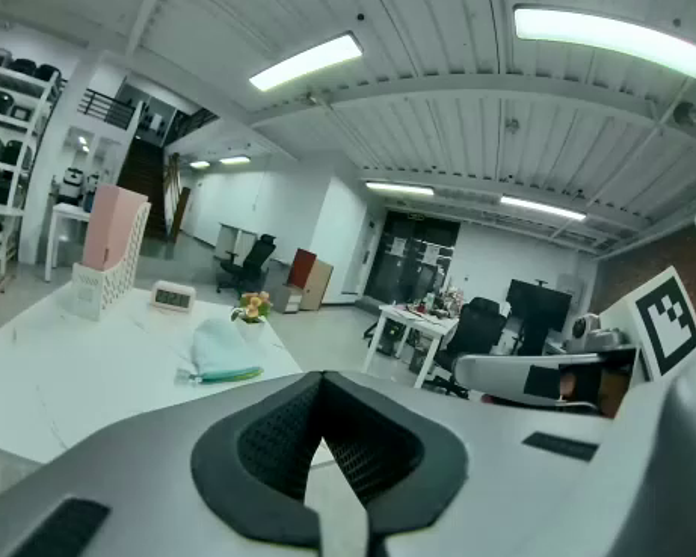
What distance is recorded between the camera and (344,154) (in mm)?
3701

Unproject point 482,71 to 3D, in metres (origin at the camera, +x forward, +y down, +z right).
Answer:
(1.354, -1.680, 1.185)

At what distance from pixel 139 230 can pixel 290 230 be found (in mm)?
3449

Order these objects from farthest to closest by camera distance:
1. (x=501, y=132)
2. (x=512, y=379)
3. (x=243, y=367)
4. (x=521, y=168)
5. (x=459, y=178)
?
(x=459, y=178), (x=521, y=168), (x=501, y=132), (x=243, y=367), (x=512, y=379)

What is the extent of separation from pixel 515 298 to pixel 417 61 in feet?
13.42

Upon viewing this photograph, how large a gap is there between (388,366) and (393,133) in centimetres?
299.3

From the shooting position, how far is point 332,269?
13.427 feet

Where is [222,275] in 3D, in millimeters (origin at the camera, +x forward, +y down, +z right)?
(3633, -30, -2189)

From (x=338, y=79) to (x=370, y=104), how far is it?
48.7cm

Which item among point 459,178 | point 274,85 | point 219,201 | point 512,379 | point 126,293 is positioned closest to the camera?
point 512,379

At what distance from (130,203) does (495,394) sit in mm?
739

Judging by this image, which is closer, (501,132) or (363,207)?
(501,132)

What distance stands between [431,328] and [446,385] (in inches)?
37.05

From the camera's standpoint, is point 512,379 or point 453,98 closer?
point 512,379

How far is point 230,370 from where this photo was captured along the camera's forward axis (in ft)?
1.39

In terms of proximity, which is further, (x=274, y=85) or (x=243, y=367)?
(x=274, y=85)

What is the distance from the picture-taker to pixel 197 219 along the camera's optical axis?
184.35 inches

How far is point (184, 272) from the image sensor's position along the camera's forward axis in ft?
9.93

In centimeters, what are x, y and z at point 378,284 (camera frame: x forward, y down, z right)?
(524.1, 14.2, 69.3)

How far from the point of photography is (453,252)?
455.5 centimetres

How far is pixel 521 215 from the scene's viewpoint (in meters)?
3.53

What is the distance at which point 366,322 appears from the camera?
14.263 feet

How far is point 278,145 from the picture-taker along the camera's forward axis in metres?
3.58
